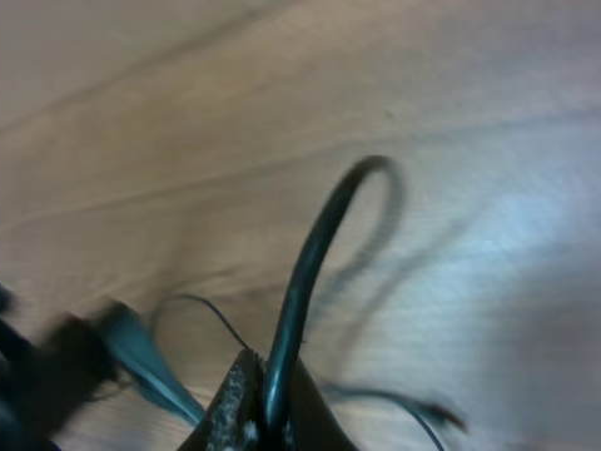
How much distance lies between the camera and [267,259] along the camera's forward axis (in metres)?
0.379

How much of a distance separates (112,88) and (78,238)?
203 mm

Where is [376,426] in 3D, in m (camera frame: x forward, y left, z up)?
(0.318, -0.058, -0.156)

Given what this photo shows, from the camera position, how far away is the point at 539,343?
0.274 m

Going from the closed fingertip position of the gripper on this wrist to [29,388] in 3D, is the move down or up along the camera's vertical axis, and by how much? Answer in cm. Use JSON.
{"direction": "down", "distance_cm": 4.2}

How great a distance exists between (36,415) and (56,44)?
1.384ft

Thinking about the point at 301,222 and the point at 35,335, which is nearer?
the point at 301,222

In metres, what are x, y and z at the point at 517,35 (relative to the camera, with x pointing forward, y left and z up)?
(0.298, -0.156, 0.136)

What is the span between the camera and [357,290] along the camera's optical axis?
13.21 inches

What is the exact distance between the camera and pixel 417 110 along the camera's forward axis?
32.6cm

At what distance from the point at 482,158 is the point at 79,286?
485mm

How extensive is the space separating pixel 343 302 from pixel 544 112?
0.658 ft

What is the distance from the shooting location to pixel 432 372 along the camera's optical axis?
30.3cm

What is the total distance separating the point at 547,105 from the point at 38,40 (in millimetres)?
502

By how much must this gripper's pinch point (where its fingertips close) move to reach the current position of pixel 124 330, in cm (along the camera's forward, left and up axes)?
(11.5, 8.8, -2.1)

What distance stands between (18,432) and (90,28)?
40.0cm

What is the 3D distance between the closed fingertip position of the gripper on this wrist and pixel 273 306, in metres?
0.280

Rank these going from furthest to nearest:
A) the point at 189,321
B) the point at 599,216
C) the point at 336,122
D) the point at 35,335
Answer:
1. the point at 35,335
2. the point at 189,321
3. the point at 336,122
4. the point at 599,216

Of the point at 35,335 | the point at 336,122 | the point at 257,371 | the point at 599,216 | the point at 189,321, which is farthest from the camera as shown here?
the point at 35,335

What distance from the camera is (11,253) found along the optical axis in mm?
598

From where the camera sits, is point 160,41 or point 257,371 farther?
point 160,41

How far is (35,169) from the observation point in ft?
1.928

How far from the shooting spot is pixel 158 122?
0.469m

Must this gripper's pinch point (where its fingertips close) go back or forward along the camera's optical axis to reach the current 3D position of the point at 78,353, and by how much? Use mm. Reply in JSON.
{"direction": "forward", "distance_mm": 105}

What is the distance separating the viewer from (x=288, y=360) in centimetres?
8.0

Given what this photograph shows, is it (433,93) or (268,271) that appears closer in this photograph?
(433,93)

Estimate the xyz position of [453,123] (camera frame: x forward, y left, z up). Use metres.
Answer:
(0.313, -0.115, 0.077)
